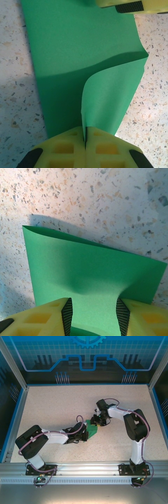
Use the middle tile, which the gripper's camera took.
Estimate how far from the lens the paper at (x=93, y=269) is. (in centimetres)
8.8 centimetres
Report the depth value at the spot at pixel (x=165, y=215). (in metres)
0.059 metres
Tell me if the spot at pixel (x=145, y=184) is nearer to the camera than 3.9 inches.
Yes
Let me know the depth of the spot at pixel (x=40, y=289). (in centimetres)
12.7 centimetres
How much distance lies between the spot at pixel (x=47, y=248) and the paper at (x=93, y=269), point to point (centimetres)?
3.6 centimetres
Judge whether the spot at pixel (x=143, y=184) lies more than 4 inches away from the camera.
No
